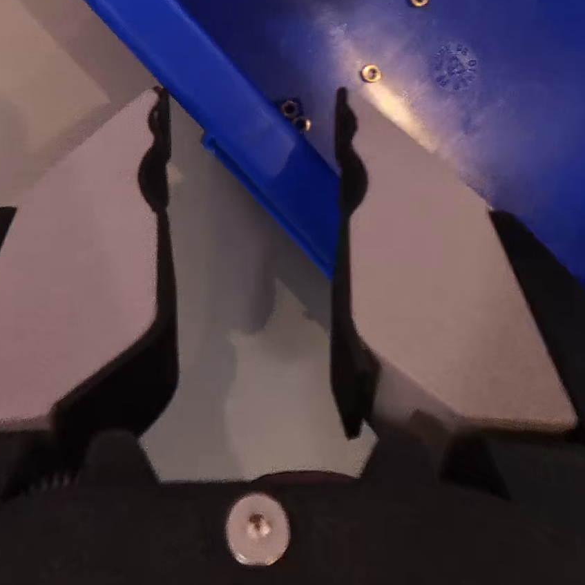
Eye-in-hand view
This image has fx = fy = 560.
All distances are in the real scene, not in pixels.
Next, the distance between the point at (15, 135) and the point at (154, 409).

approximately 12.0 cm

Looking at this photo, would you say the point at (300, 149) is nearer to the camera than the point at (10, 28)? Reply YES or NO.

YES

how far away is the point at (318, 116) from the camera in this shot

approximately 17.2 cm

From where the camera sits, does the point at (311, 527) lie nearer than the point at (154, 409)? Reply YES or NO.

YES

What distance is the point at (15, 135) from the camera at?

approximately 16.0 cm

